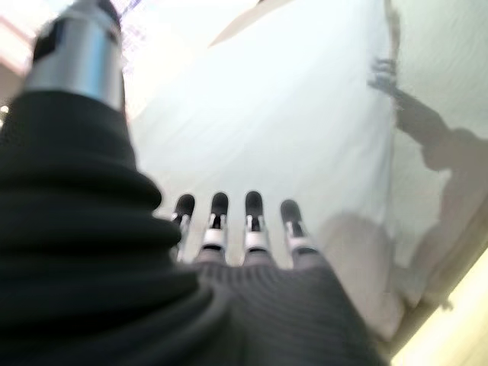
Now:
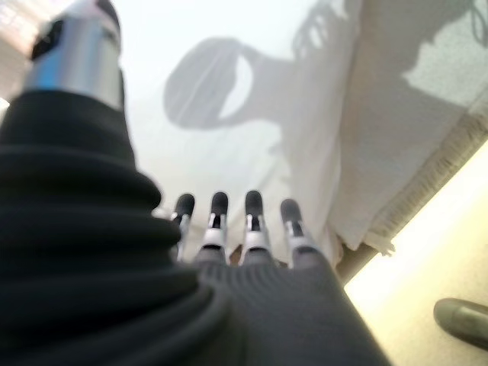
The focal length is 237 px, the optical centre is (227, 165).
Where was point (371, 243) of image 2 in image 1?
[430, 299]
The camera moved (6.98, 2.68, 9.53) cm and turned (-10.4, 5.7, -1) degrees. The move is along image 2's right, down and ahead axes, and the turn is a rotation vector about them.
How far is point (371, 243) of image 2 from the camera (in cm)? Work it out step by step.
Match in image 1: (430, 299)
Lens distortion: too large to triangulate
Depth by eye ≈ 35.3 cm
